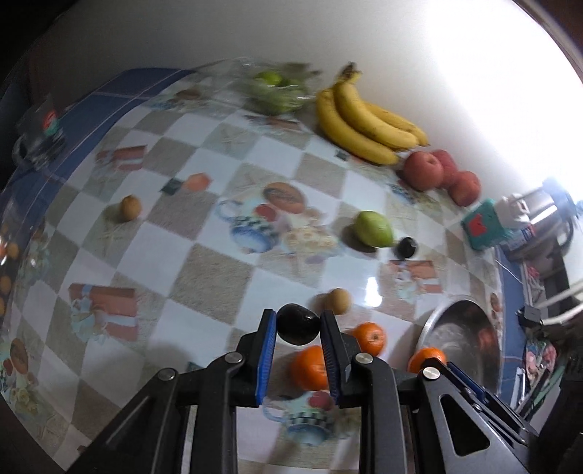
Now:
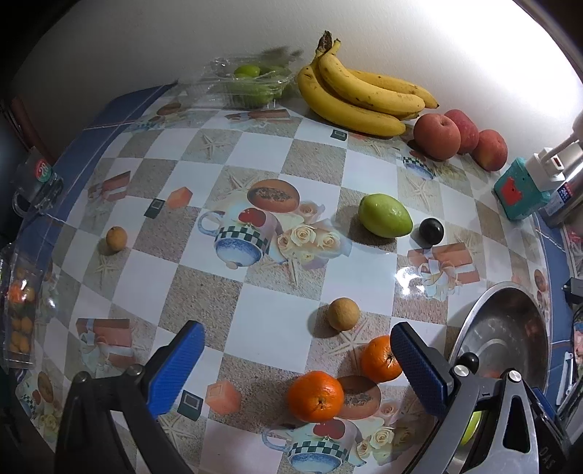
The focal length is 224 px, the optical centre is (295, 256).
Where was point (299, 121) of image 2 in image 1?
[310, 136]
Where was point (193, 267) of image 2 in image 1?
[209, 247]
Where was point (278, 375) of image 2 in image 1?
[280, 350]
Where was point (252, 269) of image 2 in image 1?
[263, 256]
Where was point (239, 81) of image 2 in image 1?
[262, 86]
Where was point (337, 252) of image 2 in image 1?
[334, 252]
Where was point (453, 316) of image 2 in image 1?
[419, 317]
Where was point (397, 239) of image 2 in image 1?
[380, 249]
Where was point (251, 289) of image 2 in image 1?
[262, 273]
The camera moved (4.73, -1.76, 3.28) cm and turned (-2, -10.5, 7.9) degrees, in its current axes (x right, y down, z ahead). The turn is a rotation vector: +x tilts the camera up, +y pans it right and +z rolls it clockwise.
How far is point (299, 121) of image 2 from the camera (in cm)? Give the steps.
Same point in image 1: (310, 136)
Lens distortion: too large to triangulate
Depth ≈ 27.2 cm
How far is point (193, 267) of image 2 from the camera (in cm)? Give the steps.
Same point in image 1: (209, 247)
Lens distortion: too large to triangulate
Depth ≈ 19.2 cm
